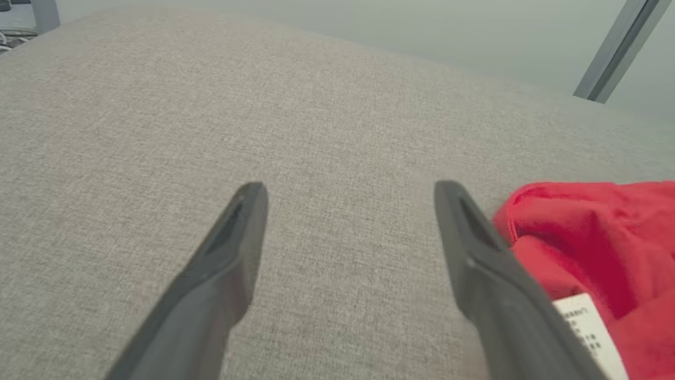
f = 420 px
### From where this photo was taken, how far away is pixel (x=249, y=122)?
(A) 53.7 centimetres (B) 14.1 centimetres (C) 27.5 centimetres
C

### distance from pixel (x=249, y=122) to pixel (x=398, y=198)?
(A) 10.8 centimetres (B) 20.1 centimetres
A

### Looking from the camera, how much further away is pixel (x=398, y=198) than pixel (x=267, y=310)?
(A) 5.8 centimetres (B) 3.8 centimetres
A

### Measure how far pixel (x=634, y=287) and pixel (x=436, y=278) are from each other.
(A) 4.5 centimetres (B) 8.3 centimetres (C) 2.5 centimetres (D) 15.2 centimetres
B

